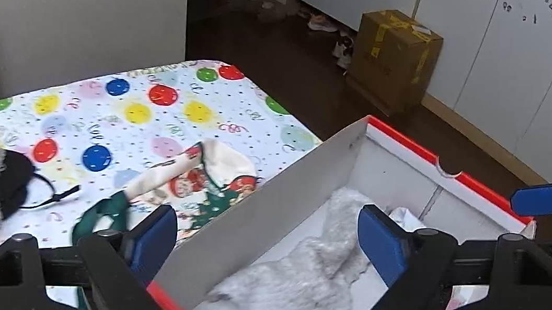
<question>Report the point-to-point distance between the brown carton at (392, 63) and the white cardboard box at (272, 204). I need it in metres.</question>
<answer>1.576 m.</answer>
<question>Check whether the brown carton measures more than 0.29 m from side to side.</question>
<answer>Yep.</answer>
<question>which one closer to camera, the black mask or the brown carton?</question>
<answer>The black mask.</answer>
